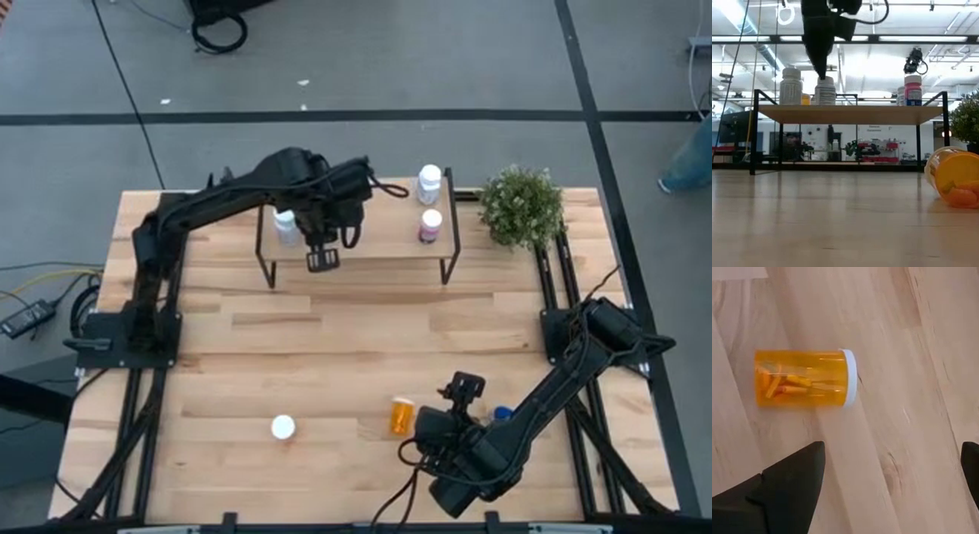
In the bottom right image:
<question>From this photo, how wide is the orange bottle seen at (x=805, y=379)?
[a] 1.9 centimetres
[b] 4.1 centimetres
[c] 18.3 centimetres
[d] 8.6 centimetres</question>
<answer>b</answer>
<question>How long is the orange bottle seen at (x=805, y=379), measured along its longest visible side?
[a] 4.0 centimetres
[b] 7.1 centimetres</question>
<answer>b</answer>
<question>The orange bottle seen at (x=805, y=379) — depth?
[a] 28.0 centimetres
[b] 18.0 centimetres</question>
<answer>b</answer>
